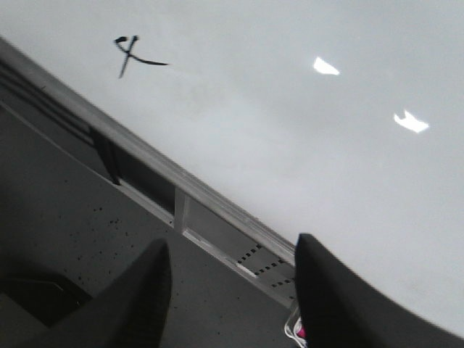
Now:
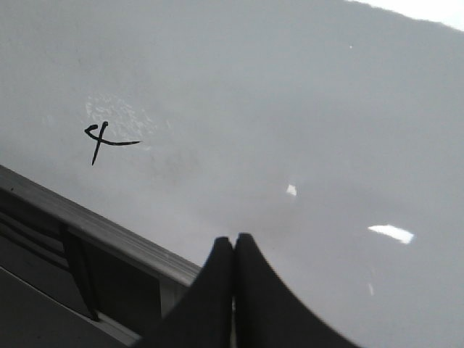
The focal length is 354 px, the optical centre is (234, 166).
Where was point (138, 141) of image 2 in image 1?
[166, 63]
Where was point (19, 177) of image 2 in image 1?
[50, 74]
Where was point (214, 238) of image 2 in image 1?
[228, 168]
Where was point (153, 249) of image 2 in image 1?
[173, 166]
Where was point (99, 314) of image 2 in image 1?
[120, 180]
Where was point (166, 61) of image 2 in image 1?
out of view
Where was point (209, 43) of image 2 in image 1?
out of view
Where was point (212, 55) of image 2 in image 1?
out of view
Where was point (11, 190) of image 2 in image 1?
[44, 86]
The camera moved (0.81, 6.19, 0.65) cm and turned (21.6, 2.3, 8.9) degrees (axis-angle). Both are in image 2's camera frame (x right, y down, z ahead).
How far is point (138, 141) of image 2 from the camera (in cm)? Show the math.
Match in image 1: (166, 63)
Lens distortion: small
Corrected for the turn = (166, 63) rotated by (-21.6, -2.3, -8.9) degrees = (149, 211)
Shift in y = 211 - 141 = 70 px
Pixels from centre = 211 - 166 = 45 px
Depth = (focal length * move down - pixels from centre * move ahead) / shift = (354 * 6.19 - 45 * 0.65) / 70 = (2191.26 - 29.25) / 70 = 2162.01 / 70 = 30.9 cm
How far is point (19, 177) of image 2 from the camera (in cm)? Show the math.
Match in image 1: (50, 74)
Lens distortion: small
Corrected for the turn = (50, 74) rotated by (-21.6, -2.3, -8.9) degrees = (32, 240)
Shift in y = 240 - 177 = 63 px
Pixels from centre = 240 - 166 = 74 px
Depth = (focal length * move down - pixels from centre * move ahead) / shift = (354 * 6.19 - 74 * 0.65) / 63 = (2191.26 - 48.1) / 63 = 2143.16 / 63 = 34.0 cm
